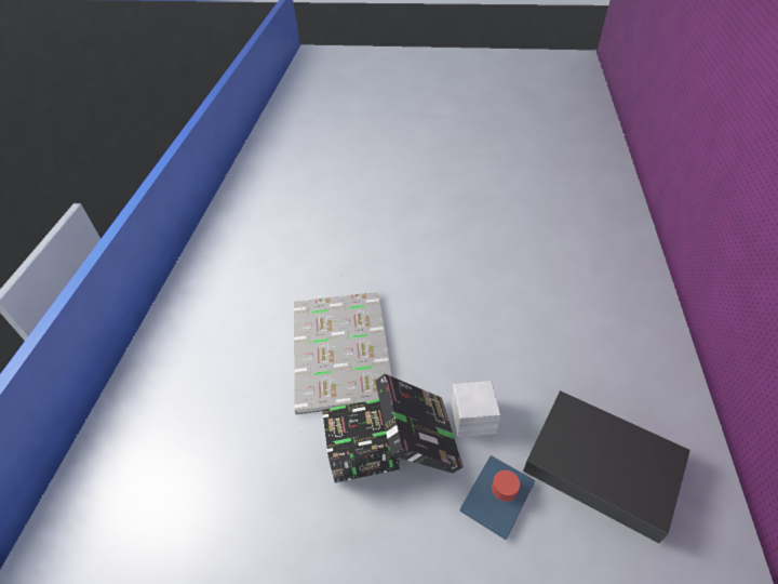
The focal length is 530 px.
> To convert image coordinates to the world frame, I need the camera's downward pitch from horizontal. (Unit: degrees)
47
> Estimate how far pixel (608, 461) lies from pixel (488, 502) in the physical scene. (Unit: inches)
7.1
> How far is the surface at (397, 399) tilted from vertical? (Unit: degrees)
44
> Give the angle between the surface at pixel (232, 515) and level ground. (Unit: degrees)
0
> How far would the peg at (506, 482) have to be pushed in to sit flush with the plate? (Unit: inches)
0.8
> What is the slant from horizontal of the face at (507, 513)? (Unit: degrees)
0
